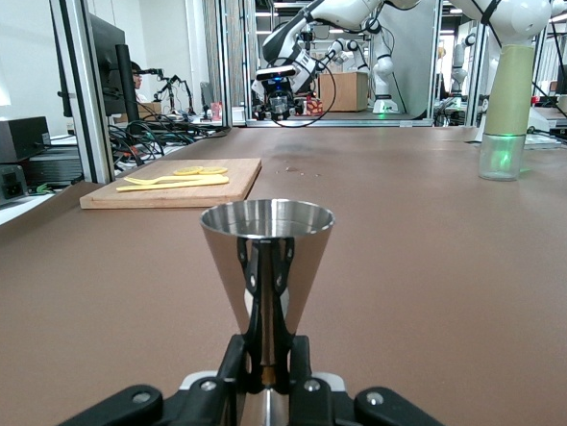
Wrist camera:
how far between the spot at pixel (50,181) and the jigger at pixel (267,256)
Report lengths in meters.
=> 0.728 meters.
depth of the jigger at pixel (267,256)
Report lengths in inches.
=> 4.5 inches.
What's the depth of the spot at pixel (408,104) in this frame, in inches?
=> 112.8 inches.
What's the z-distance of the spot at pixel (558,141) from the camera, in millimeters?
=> 1053 millimeters.
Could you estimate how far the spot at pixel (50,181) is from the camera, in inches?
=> 27.5 inches.
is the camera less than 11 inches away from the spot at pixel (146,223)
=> No.
